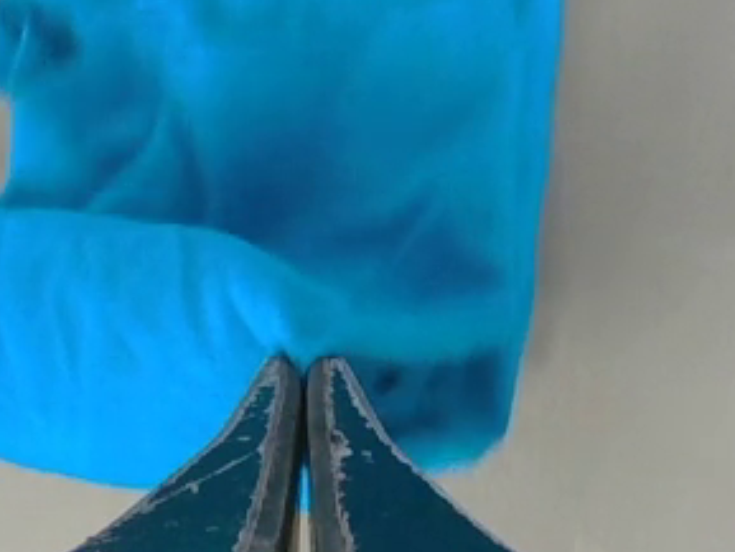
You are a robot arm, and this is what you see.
Q1. What's the camera depth reading for pixel <690, 283>? In centimetres, please.
A1. 26.5 cm or so.

Q2. For this image, determine the depth of pixel <21, 398>. In centimetres, please.
A2. 18.6 cm, roughly.

Q3. Guess how far pixel <420, 527> is from the lens. In centimetres, please.
A3. Looks like 8.5 cm.

Q4. Which would the camera see as farther away: pixel <225, 281> or pixel <604, 273>?
A4. The more distant is pixel <604, 273>.

Q5. I need the depth offset of pixel <16, 510> relative to pixel <347, 49>, please. In centimetres, please.
A5. Pixel <16, 510> sits 7.0 cm further back.

